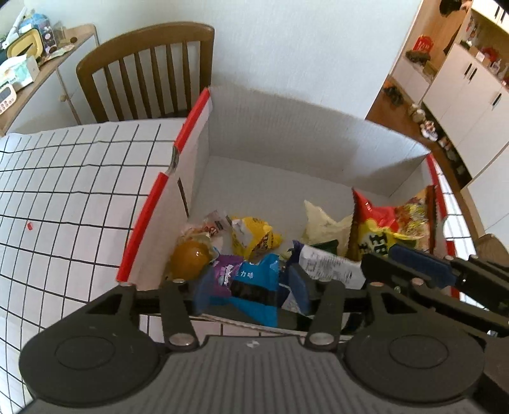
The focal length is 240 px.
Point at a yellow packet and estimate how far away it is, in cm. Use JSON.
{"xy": [253, 236], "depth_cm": 22.4}
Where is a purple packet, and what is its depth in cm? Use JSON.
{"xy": [226, 265], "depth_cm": 20.0}
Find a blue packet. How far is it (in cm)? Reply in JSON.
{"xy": [255, 285], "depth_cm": 19.7}
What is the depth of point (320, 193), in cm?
30.3
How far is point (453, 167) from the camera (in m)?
1.581
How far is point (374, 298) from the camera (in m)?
0.078
